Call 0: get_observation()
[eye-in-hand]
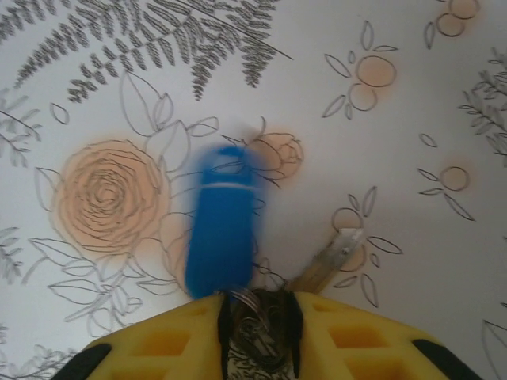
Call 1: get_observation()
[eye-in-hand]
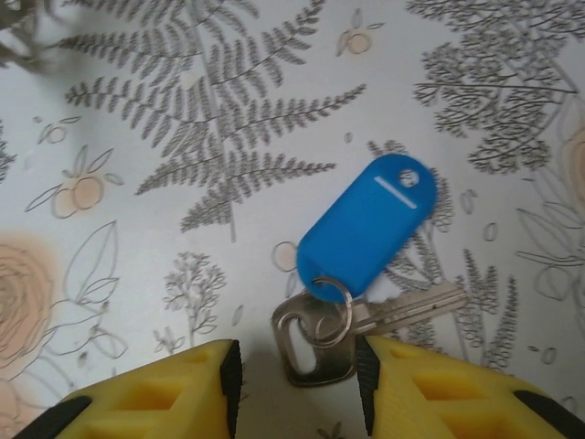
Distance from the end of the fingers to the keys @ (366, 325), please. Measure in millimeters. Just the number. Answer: 20
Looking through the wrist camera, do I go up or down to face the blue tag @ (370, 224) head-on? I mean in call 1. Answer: up
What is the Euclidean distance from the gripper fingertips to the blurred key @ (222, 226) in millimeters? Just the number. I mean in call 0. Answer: 28
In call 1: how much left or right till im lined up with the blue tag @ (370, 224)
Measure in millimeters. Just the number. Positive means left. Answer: -20
